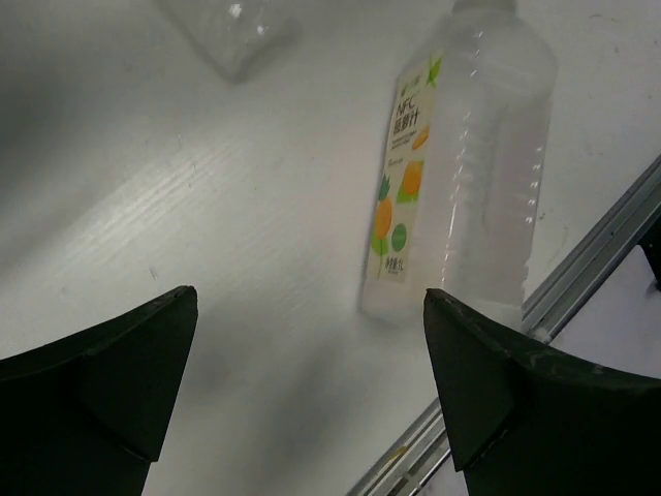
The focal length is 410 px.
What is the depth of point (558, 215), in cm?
33.6
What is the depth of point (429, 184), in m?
0.222
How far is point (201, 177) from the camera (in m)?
0.247
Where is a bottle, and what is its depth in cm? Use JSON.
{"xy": [455, 214], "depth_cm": 21.5}
